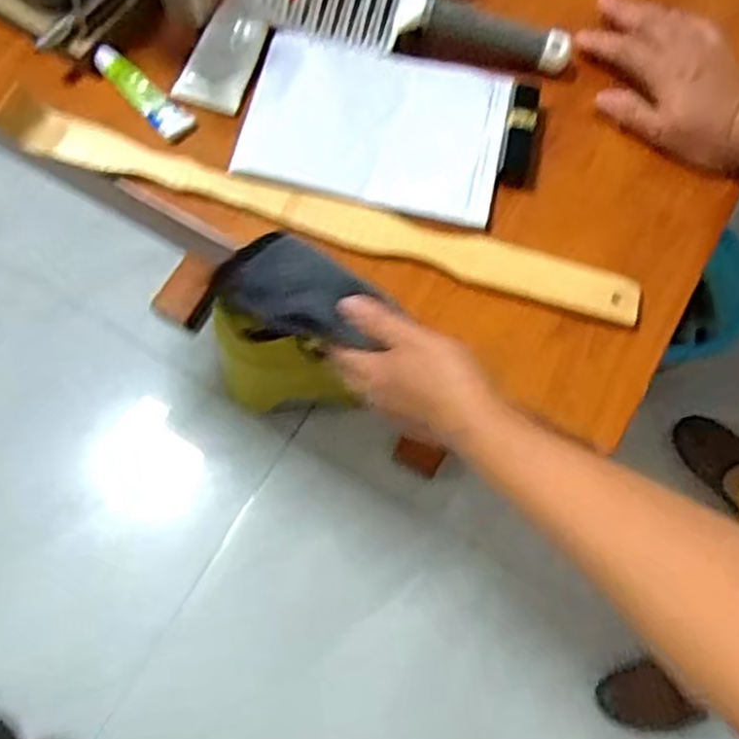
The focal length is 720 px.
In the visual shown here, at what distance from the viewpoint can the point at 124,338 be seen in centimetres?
126.6

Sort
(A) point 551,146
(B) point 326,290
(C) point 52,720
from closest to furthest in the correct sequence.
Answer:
(B) point 326,290
(A) point 551,146
(C) point 52,720

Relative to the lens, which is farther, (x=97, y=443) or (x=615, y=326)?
(x=97, y=443)

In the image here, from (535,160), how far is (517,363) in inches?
6.19

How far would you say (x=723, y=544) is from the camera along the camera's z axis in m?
0.331

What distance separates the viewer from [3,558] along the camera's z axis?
3.732 ft

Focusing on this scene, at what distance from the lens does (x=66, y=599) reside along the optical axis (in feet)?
3.590

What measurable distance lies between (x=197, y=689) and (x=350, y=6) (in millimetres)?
939

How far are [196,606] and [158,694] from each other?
132 mm

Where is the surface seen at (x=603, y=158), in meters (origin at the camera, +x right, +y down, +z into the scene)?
(0.172, -0.155, 0.533)

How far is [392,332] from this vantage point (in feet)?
1.499

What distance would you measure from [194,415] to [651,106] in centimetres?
85.8

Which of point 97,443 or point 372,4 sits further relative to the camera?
point 97,443

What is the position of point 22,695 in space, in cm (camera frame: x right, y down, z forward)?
(-48.7, 45.8, 100.5)

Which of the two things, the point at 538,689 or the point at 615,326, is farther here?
the point at 538,689

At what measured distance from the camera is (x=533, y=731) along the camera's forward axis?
1.078m

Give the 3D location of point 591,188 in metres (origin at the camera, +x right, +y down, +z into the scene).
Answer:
(0.161, -0.132, 0.526)

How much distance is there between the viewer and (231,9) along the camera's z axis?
0.535 m

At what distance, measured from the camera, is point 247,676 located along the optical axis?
1.076 metres

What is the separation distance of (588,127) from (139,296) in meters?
0.926

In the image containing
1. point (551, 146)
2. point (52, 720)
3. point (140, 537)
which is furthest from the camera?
point (140, 537)

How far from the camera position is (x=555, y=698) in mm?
1077

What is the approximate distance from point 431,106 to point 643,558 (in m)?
0.367
